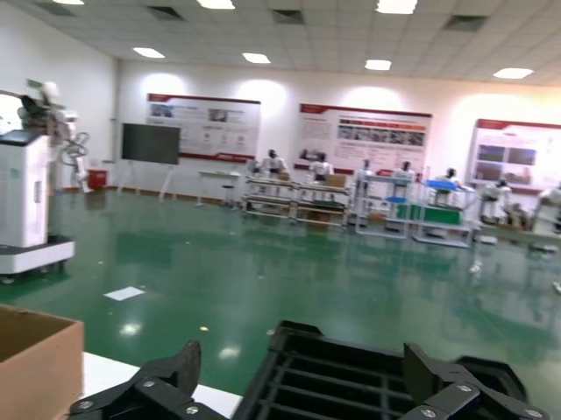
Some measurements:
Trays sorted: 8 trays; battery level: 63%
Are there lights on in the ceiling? Yes, they are on.
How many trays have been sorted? 8 trays
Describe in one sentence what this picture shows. A large, bright room with a shiny green floor has robots and workstations along the far wall, with a black slatted tray and dark gripper parts in the foreground.
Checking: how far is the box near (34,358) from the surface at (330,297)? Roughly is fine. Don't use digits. Two hundred eighty-one centimetres
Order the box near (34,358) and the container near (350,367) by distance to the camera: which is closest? The box
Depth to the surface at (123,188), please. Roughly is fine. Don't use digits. Seven hundred seventy-four centimetres
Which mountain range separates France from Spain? The Pyrenees separate France from Spain.
